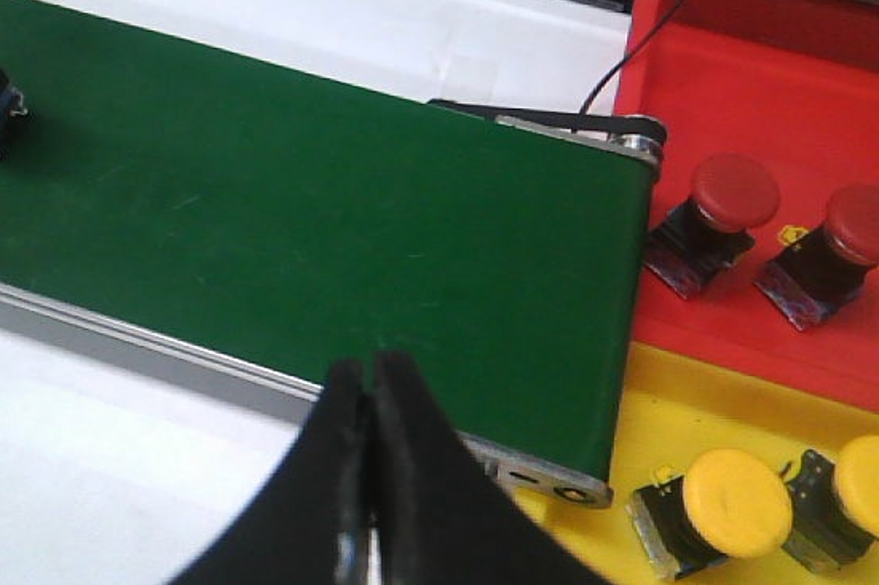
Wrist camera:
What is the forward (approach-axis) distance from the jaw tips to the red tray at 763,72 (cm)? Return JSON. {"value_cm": 37.9}
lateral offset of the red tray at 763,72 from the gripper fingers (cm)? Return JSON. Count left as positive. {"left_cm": -23.5}
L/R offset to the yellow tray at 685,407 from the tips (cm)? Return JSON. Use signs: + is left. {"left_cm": -14.6}
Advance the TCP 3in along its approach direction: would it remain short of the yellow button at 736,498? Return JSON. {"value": true}
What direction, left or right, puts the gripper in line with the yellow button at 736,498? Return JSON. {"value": "right"}
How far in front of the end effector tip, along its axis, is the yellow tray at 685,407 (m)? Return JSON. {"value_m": 0.218}
